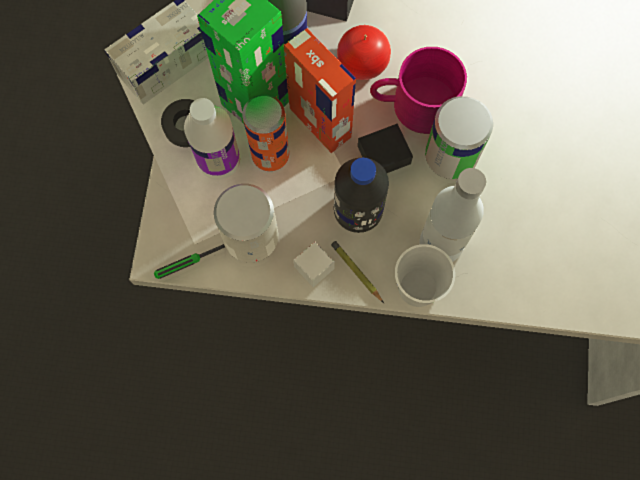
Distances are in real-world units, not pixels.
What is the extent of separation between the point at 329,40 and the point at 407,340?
2.422ft

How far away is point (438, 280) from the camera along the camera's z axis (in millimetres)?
1032

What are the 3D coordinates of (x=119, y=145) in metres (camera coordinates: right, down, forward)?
(-0.458, -0.216, 1.800)

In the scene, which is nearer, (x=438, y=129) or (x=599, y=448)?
(x=438, y=129)

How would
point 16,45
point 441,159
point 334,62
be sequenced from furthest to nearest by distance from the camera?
point 16,45, point 441,159, point 334,62

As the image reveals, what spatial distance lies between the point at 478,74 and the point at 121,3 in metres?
1.10

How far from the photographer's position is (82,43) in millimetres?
1878

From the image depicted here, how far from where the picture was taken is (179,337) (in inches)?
65.80

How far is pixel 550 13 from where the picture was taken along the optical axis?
3.828ft

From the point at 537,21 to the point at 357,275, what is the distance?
473 millimetres

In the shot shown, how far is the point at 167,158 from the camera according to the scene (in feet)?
3.62

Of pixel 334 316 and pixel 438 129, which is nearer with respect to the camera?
pixel 438 129

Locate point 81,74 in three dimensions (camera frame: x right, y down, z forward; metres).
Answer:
(-0.561, -0.389, 1.854)

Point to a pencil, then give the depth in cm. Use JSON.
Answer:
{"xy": [356, 270], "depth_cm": 104.6}

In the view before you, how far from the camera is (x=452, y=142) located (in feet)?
3.24

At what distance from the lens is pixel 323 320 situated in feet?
5.51

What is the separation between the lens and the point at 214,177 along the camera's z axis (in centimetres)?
108.6

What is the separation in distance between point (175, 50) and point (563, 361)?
1047mm
